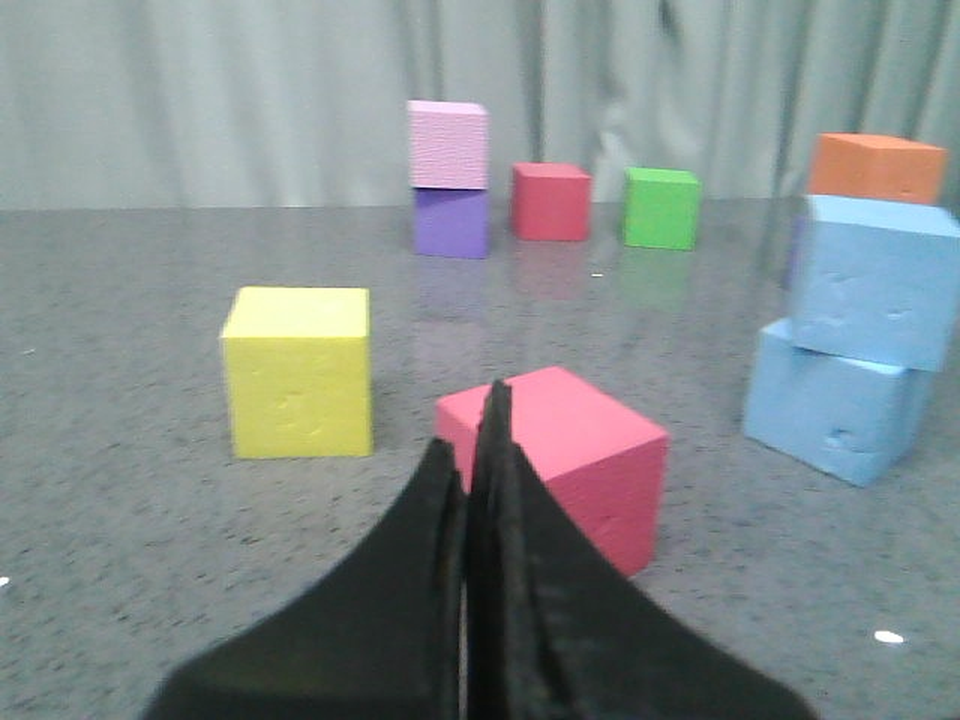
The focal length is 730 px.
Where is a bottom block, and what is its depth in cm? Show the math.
Pixel: (842, 413)
Endpoints: (753, 376), (914, 437)
Size in pixels = √((914 − 753)² + (437 − 376)²) = 172 px
Real size ≈ 8.5 cm
Depth = focal length × real size / size in pixels = 730 × 8.5 / 172 = 36.1 cm
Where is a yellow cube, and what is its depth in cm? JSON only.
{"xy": [294, 341], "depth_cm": 31.4}
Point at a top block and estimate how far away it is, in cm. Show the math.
Pixel: (447, 131)
Endpoints: (447, 102), (447, 188)
Size in pixels = 188 − 102 = 86 px
Real size ≈ 6.7 cm
Depth = focal length × real size / size in pixels = 730 × 6.7 / 86 = 56.9 cm
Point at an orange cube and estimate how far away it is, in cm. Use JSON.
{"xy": [861, 165], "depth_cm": 51.5}
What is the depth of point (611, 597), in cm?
7.5
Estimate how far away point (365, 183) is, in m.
0.760
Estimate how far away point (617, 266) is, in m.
0.625
